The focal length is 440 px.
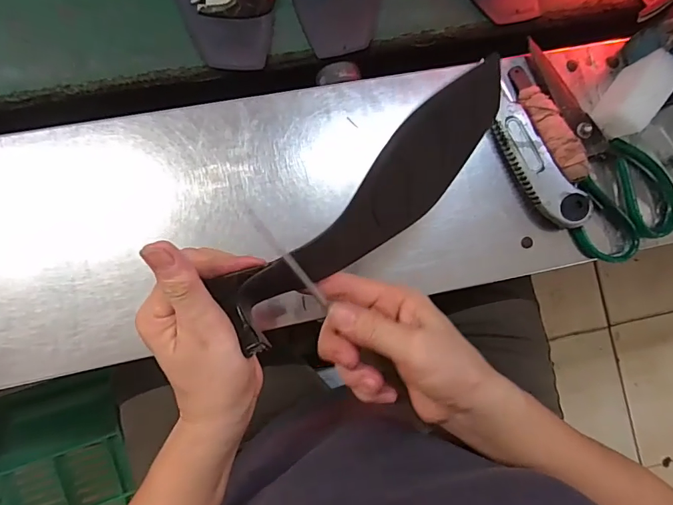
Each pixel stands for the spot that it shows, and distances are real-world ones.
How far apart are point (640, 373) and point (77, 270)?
147.1 centimetres

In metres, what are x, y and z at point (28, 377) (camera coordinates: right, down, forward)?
(-0.237, 0.097, 0.361)

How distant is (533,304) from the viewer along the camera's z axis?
1.560 feet

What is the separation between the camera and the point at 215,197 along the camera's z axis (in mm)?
377

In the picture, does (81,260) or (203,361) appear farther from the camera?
(81,260)

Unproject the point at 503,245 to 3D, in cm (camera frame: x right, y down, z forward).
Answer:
(15.3, -0.6, 39.7)

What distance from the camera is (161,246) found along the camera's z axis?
0.771ft

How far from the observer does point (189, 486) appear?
0.265 m

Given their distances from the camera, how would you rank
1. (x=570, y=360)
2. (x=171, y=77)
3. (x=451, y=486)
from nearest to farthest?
(x=451, y=486), (x=171, y=77), (x=570, y=360)

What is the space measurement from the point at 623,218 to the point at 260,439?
390 mm

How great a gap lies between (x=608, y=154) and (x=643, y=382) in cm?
122.4

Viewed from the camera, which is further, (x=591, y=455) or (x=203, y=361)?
(x=591, y=455)

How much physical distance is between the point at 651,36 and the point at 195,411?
464mm

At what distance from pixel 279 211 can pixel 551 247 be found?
251 millimetres

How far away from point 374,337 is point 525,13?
0.357 meters

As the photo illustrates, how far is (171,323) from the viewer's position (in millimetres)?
257

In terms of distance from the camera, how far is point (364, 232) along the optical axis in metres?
0.284

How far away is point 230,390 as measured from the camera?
259 mm

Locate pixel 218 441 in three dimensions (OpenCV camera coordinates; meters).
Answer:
(-0.069, 0.111, 0.267)

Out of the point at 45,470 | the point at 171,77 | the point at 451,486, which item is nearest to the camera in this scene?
the point at 451,486

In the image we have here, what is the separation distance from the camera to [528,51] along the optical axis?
395mm

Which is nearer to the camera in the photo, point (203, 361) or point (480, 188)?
point (203, 361)

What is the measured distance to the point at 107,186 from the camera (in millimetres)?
373
